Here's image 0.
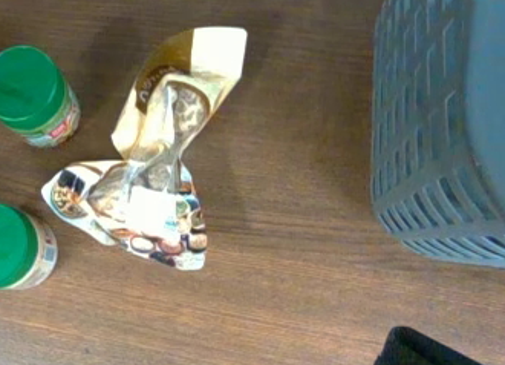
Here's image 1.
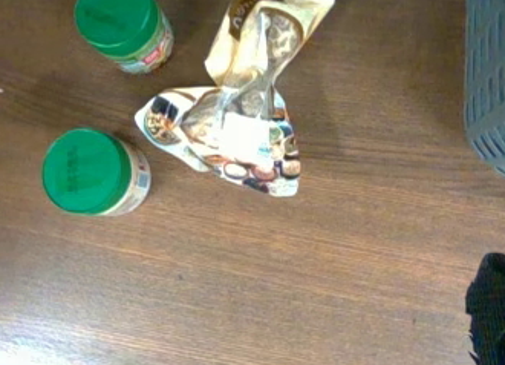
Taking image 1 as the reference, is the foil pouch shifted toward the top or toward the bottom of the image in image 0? Toward the bottom
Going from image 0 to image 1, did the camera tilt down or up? Down
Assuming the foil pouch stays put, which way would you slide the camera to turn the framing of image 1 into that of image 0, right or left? Right
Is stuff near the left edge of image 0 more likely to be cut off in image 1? No
